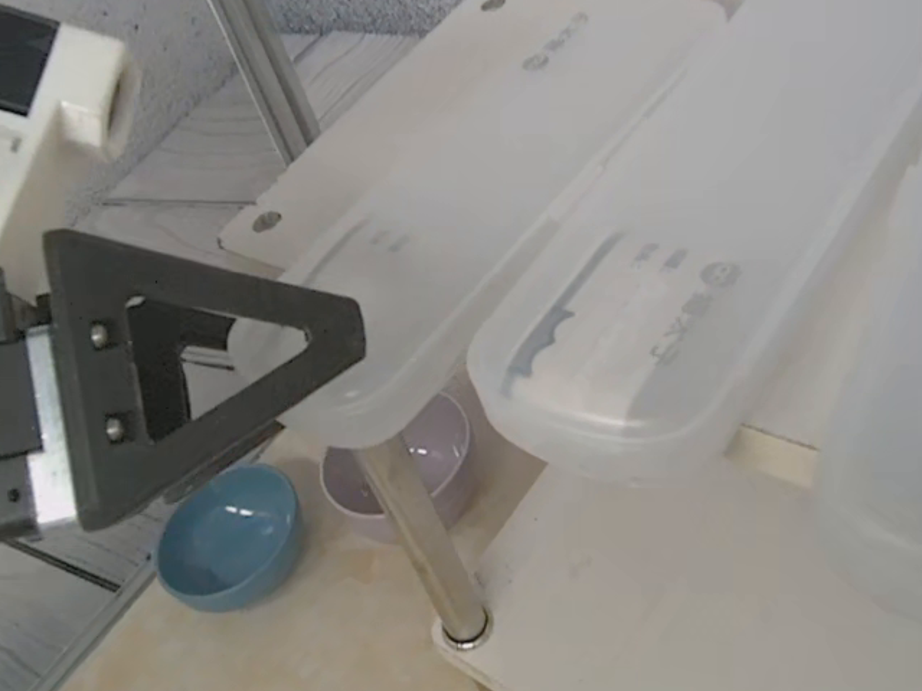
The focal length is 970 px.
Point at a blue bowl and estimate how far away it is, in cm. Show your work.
Location: (232, 527)
Edges: (169, 589), (296, 494)
Size in pixels = √((296 - 169)² + (589 - 494)²) = 159 px
Actual size ≈ 11.0 cm
Depth = focal length × actual size / size in pixels = 970 × 11.0 / 159 = 67.1 cm
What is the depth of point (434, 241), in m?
0.335
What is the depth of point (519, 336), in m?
0.286
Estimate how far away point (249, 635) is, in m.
0.680
